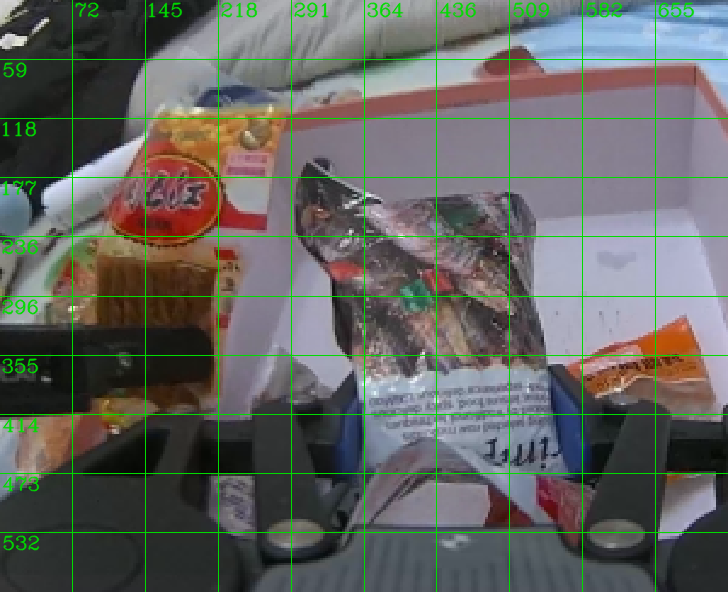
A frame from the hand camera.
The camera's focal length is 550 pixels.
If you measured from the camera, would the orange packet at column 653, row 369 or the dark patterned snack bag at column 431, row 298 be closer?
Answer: The dark patterned snack bag
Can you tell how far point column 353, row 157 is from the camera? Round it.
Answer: 0.38 metres
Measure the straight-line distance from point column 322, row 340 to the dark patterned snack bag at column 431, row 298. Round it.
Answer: 0.25 metres
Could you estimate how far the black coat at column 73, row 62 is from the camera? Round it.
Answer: 0.67 metres
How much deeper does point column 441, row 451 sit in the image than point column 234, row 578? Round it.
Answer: 0.05 metres
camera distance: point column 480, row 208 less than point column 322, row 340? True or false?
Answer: True
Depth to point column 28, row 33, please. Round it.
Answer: 1.59 metres
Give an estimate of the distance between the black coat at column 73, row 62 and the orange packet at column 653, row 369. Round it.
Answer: 0.81 metres
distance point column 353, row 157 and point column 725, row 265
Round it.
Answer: 0.26 metres
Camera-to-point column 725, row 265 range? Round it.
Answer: 0.27 metres
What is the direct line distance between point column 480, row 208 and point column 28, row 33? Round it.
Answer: 2.16 metres
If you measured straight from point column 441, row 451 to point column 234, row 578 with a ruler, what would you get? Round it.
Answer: 0.06 metres
